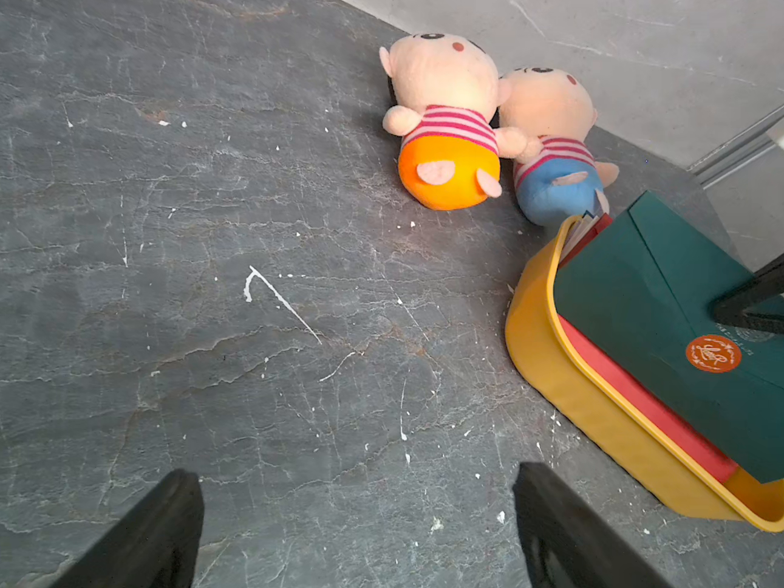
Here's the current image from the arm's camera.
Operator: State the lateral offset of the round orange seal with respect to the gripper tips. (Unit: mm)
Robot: 250 to the right
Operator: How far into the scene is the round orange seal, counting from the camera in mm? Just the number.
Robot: 286
